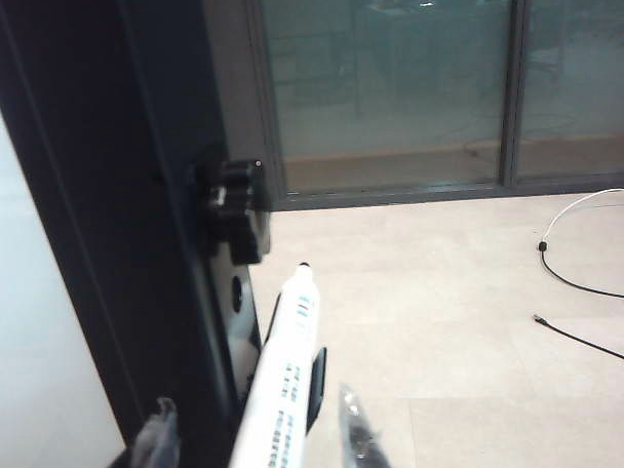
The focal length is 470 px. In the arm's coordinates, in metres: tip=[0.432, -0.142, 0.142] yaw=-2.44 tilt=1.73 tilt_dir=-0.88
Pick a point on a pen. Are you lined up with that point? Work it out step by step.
Pen: pixel (280, 389)
Spot straight below the gripper: (261, 433)
Offset right in the picture: about 0.003 m
Offset up in the picture: about 0.014 m
Picture right, in the arm's axes = (cos(yaw), sin(yaw)) = (cos(-2.44), sin(-2.44)) = (-0.764, -0.645)
Picture up, in the arm's axes = (-sin(yaw), cos(yaw)) = (0.645, -0.764)
Move = offset right * picture right + offset up * picture up = 0.003 * (-0.764, -0.645) + 0.014 * (0.645, -0.764) = (0.007, -0.013) m
Goal = tip + move = (0.432, -0.142) + (0.007, -0.013) = (0.439, -0.155) m
Length of the move = sqrt(0.007^2 + (-0.013)^2) = 0.015 m
Lined up (within 0.02 m)? 0.015 < 0.02, so yes
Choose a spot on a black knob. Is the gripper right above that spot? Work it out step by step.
Black knob: pixel (229, 189)
Spot straight below the gripper: (261, 433)
Offset right in the picture: about 0.000 m
Offset up in the picture: about 0.009 m
Picture right, in the arm's axes = (cos(yaw), sin(yaw)) = (cos(-2.44), sin(-2.44)) = (-0.764, -0.645)
Picture up, in the arm's axes = (-sin(yaw), cos(yaw)) = (0.645, -0.764)
Move = offset right * picture right + offset up * picture up = 0.000 * (-0.764, -0.645) + 0.009 * (0.645, -0.764) = (0.006, -0.007) m
Goal = tip + move = (0.432, -0.142) + (0.006, -0.007) = (0.438, -0.149) m
Length of the move = sqrt(0.006^2 + (-0.007)^2) = 0.009 m
Lined up (within 0.02 m)? 0.009 < 0.02, so yes
